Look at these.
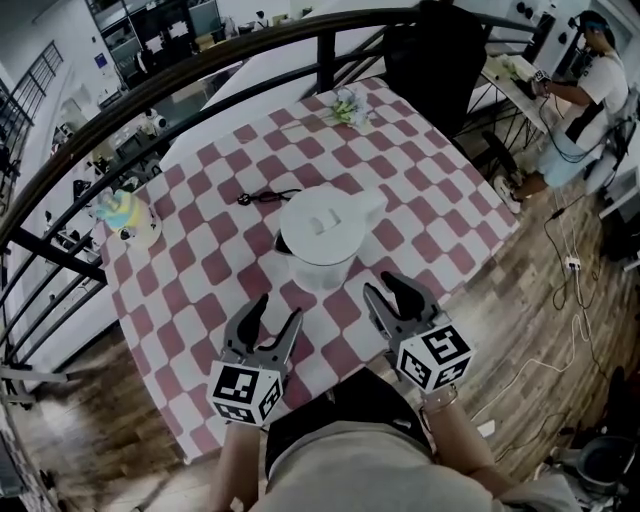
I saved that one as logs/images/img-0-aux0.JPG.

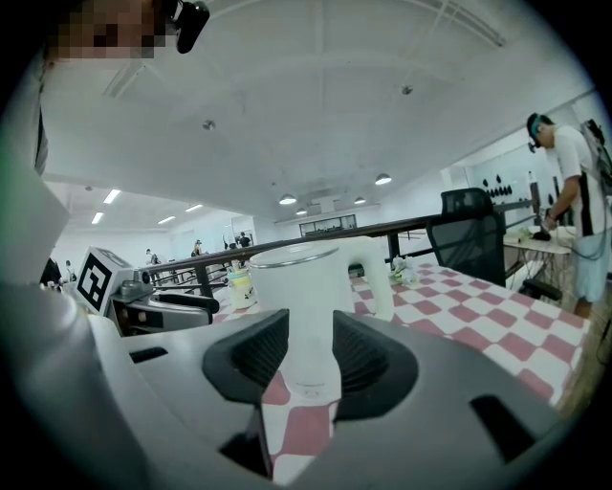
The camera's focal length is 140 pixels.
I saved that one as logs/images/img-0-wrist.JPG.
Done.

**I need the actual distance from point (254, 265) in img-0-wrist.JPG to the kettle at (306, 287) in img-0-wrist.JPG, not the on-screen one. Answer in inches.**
about 2.8 inches

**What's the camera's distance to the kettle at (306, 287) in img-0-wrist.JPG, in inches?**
about 6.1 inches

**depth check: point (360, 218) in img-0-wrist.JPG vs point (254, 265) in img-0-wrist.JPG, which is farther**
point (360, 218) in img-0-wrist.JPG

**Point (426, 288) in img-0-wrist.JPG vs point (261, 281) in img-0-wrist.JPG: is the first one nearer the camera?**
no

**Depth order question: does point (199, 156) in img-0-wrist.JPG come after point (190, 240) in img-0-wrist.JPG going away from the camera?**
no

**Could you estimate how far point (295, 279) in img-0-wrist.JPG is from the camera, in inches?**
about 6.1 inches

